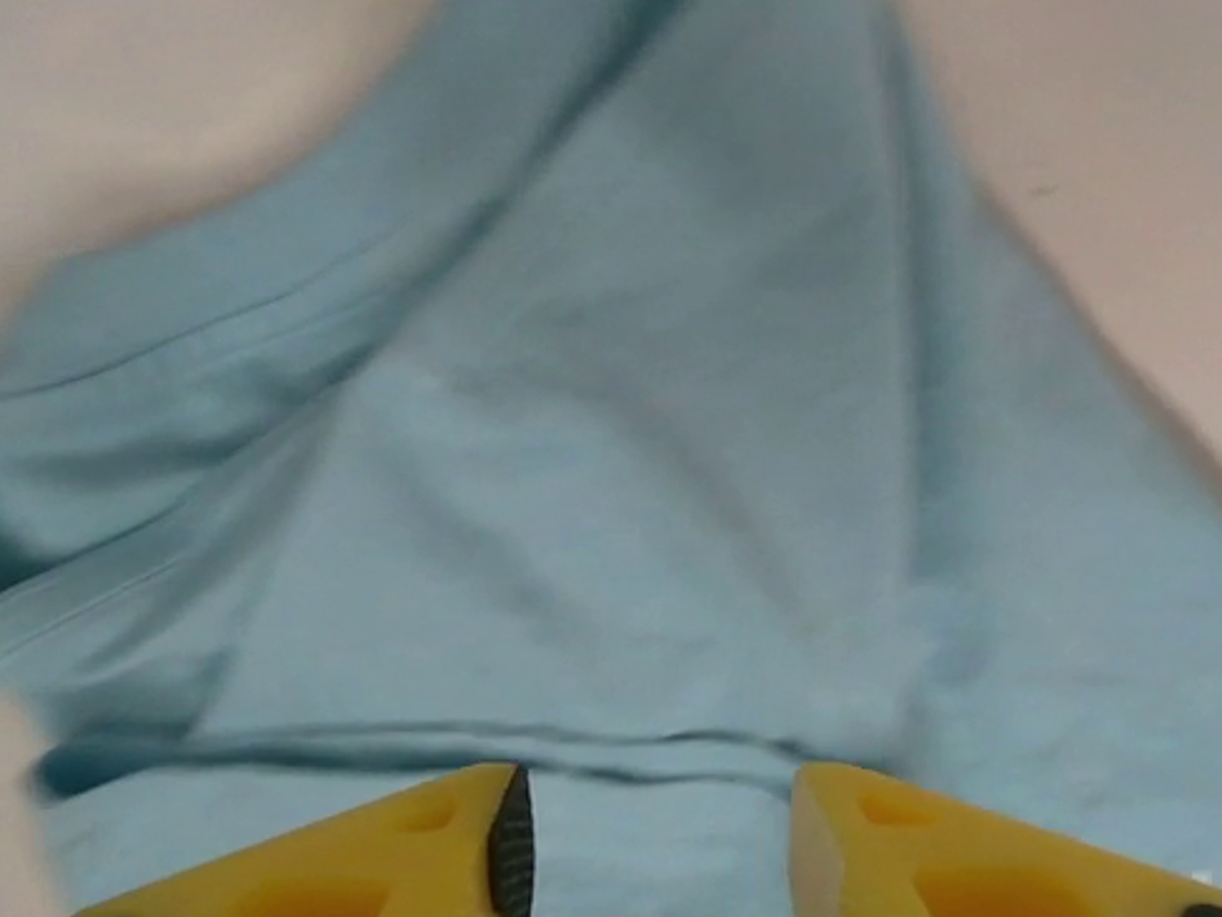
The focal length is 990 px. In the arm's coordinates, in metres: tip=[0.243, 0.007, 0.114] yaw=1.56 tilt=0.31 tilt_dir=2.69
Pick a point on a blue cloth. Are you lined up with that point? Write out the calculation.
Blue cloth: pixel (622, 429)
Going straight down, the gripper lands at: (587, 543)
Gap right in the picture ≈ 0.007 m
Gap up in the picture ≈ 0.022 m
Picture right, in the arm's axes = (cos(yaw), sin(yaw)) = (cos(1.56), sin(1.56)) = (0.011, 1.000)
Picture up, in the arm's axes = (-sin(yaw), cos(yaw)) = (-1.000, 0.011)
Move = gap right × picture right + gap up × picture up = 0.007 × (0.011, 1.000) + 0.022 × (-1.000, 0.011) = (-0.022, 0.007) m
Goal = tip + move = (0.243, 0.007) + (-0.022, 0.007) = (0.221, 0.014) m
Length of the move = √((-0.022)² + 0.007²) = 0.023 m
Lined up (within 0.02 m)? 0.023 ≥ 0.02, so no
